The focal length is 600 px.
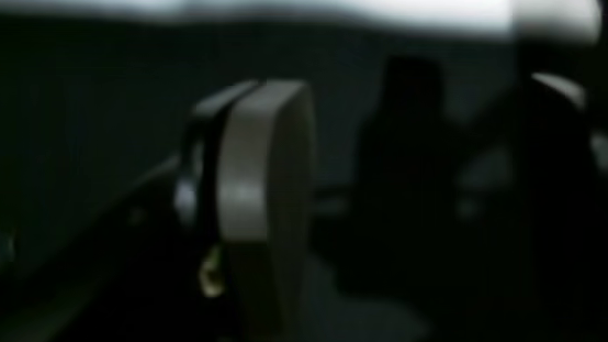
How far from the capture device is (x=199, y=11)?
8.01 inches

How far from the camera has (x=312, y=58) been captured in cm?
19.8

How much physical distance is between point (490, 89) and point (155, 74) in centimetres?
11.1

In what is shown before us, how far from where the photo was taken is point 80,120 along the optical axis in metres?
0.220

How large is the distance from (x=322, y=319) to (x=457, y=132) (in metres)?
0.078

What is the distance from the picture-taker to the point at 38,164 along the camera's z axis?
0.744 feet

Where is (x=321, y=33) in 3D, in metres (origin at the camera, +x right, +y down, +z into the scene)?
(0.006, -0.045, 0.196)

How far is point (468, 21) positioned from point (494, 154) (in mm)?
44

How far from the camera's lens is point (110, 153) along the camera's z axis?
0.220 m

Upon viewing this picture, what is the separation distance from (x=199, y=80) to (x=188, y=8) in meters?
0.024

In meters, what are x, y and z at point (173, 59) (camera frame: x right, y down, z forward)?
(-0.042, -0.037, 0.209)

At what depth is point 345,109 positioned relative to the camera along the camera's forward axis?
0.198 m

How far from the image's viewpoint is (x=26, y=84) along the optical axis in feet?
0.730

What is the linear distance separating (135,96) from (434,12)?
10.4 centimetres

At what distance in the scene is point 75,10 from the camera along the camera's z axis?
0.214 m

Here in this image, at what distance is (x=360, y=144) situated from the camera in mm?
198

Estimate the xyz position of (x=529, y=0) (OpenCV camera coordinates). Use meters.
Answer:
(0.071, -0.054, 0.179)
